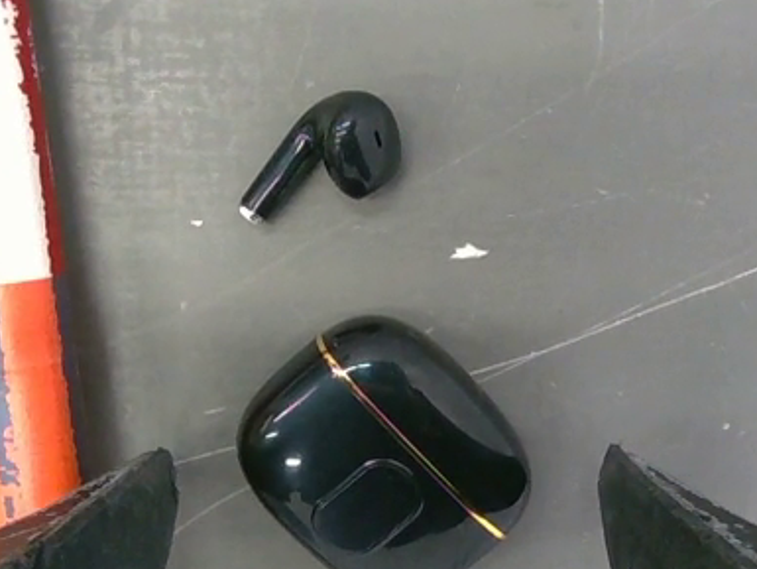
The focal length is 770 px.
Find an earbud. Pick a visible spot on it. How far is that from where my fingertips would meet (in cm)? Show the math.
Where the fingertips would meet: pixel (387, 477), depth: about 14.9 cm
Earbud: pixel (349, 130), depth: about 13.1 cm
Ahead = object depth - fingertip depth = 13.1 - 14.9 = -1.8 cm
Right of the fingertips: about -0.6 cm
Down from the fingertips: about -6.1 cm
Distance = sqrt(ahead^2 + right^2 + down^2) = sqrt((-1.8)^2 + (-0.6)^2 + (-6.1)^2) = 6.4 cm
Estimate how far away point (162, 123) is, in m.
0.138
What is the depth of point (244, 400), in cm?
15.4
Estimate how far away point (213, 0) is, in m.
0.133
